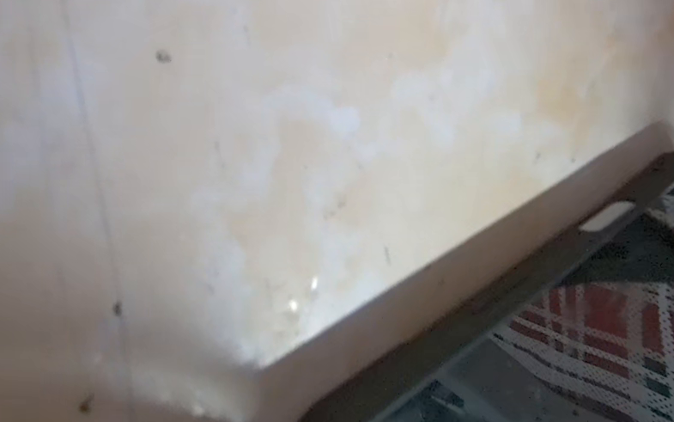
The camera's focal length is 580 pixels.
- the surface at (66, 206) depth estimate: 76 mm
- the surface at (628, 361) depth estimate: 156 mm
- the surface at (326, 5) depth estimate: 95 mm
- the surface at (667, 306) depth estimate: 166 mm
